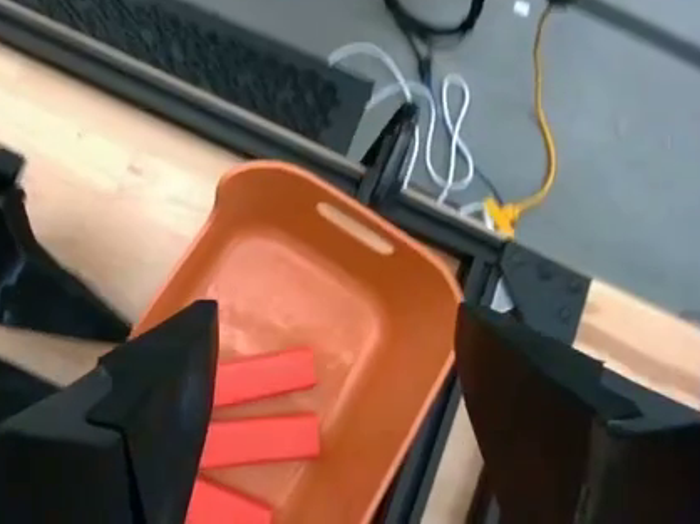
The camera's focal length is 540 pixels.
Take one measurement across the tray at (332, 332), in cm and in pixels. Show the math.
Actual span ≈ 14.5 cm
Edge pixels: (171, 276), (420, 420)
Apparent span = sqrt((420 - 171)^2 + (420 - 276)^2) = 288 px
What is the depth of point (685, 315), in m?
1.31
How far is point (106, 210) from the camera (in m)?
0.34
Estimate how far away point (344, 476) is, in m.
0.28
